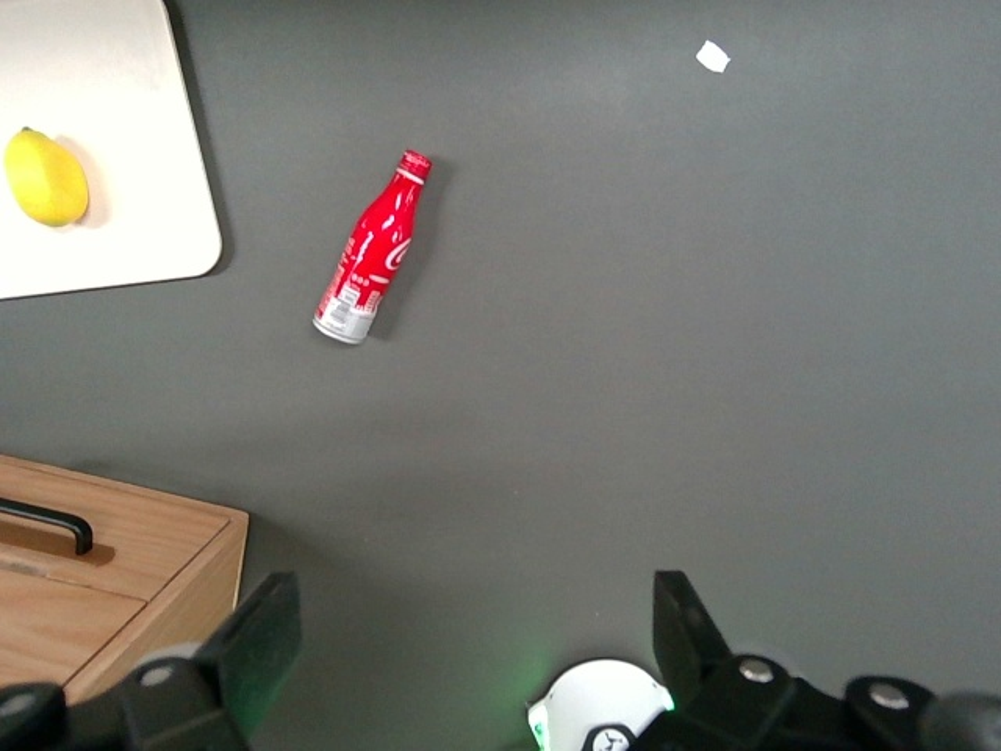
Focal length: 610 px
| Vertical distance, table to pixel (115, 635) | 9 inches. |
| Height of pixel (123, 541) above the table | 5 inches. |
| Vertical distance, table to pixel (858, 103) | 0 inches. |
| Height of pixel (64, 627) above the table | 9 inches. |
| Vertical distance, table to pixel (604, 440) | 0 inches. |
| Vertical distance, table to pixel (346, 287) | 2 inches. |
